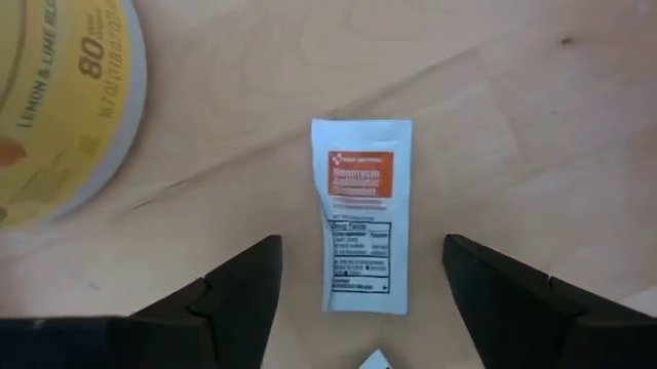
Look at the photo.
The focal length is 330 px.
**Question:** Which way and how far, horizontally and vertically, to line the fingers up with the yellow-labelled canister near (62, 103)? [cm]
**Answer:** left 7.2 / up 4.8

